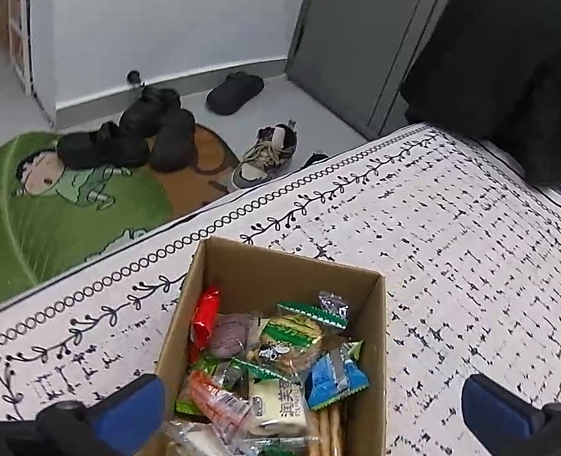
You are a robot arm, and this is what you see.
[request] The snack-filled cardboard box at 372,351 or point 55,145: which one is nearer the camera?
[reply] snack-filled cardboard box at 372,351
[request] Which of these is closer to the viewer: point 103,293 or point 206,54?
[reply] point 103,293
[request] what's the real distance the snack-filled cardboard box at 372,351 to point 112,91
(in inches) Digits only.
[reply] 49.0
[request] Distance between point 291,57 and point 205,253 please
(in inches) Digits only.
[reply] 59.3
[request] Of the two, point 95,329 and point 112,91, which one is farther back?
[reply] point 112,91
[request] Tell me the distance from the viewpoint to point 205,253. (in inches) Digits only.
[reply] 14.7
